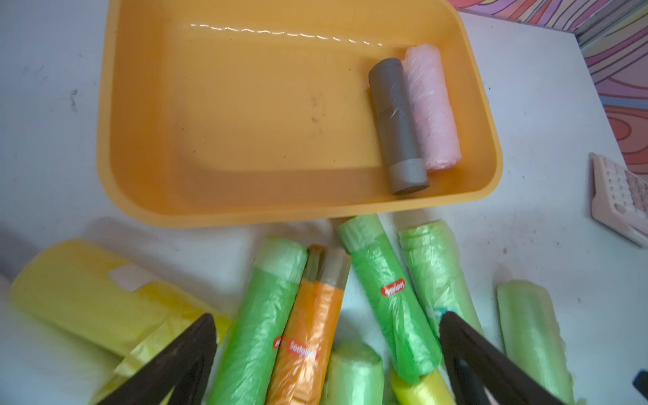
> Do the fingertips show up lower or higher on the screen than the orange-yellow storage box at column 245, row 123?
In the shot, the fingertips appear lower than the orange-yellow storage box at column 245, row 123.
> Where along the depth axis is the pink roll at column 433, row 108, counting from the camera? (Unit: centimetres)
Roughly 26.8 cm.
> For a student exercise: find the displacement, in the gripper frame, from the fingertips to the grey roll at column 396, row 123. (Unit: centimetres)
To get to the grey roll at column 396, row 123: 8.0 cm right, 4.4 cm up and 20.2 cm forward.
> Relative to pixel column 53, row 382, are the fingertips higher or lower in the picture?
The fingertips are higher in the picture.
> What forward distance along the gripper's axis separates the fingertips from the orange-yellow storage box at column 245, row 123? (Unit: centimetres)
Approx. 19.8 cm.
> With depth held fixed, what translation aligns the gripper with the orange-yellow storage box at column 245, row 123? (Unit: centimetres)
I'd say 8.8 cm left and 4.4 cm up.
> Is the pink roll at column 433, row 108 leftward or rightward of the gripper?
It's right for the pink roll at column 433, row 108.
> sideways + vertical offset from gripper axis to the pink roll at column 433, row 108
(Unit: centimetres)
Aligning the claw with the pink roll at column 433, row 108 in the gripper's frame takes 12.9 cm right and 5.7 cm up.
